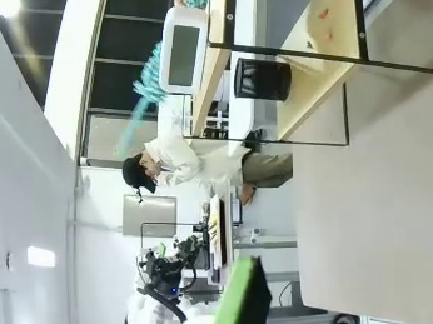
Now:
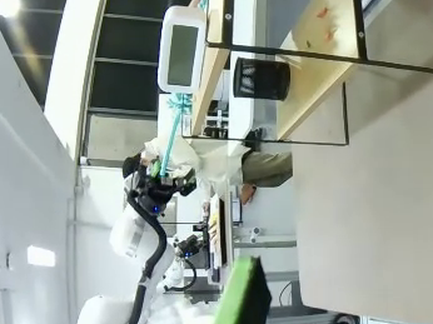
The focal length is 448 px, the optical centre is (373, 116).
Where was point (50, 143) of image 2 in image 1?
[50, 143]
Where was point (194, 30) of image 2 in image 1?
[195, 30]
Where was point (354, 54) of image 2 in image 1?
[355, 54]
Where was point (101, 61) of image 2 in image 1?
[101, 62]
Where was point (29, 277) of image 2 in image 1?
[29, 277]
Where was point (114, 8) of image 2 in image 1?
[114, 8]
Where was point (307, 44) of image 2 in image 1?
[308, 44]
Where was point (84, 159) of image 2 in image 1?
[84, 160]
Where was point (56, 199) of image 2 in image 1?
[56, 199]
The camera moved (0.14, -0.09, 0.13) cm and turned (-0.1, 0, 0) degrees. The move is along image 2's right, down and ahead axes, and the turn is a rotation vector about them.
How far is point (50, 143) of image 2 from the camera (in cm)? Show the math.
Match in image 1: (50, 143)
Lens distortion: too large to triangulate
Depth by eye ≈ 400.0 cm
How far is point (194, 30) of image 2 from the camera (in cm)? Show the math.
Match in image 1: (195, 30)
Lens distortion: too large to triangulate
Depth by eye ≈ 65.2 cm
